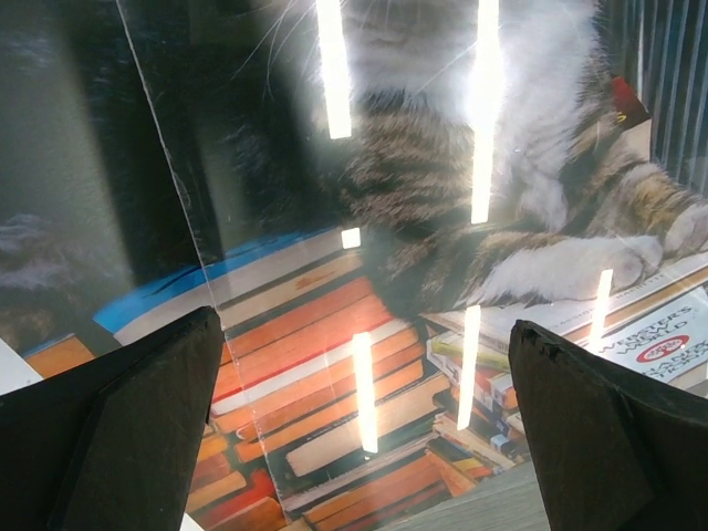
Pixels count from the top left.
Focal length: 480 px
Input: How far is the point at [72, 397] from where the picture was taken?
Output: 8.2 cm
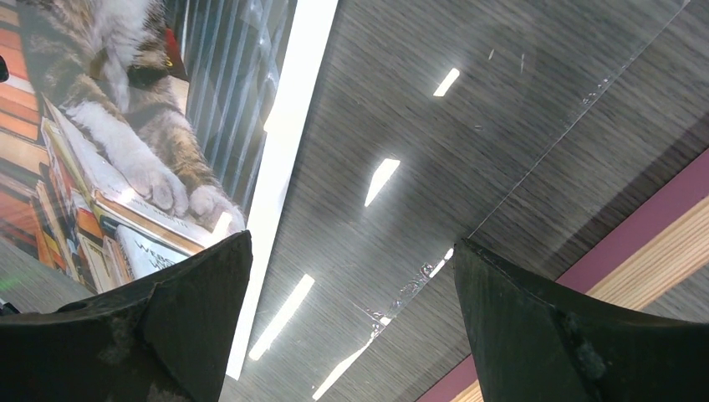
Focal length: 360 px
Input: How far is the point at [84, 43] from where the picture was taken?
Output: 17.8 cm
